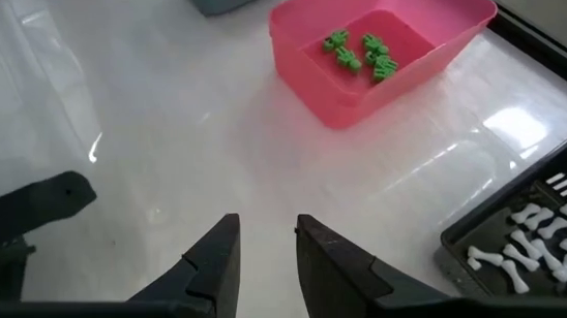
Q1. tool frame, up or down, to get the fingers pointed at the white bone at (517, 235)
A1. Down.

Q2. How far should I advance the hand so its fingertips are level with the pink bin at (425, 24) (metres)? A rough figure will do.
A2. 0.31 metres.

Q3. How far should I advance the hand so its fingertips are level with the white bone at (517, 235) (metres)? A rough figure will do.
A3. 0.15 metres.

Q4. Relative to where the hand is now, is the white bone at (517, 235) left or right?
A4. Right.

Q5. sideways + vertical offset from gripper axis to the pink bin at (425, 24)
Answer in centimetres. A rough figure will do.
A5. Right: 19 centimetres; up: 9 centimetres.

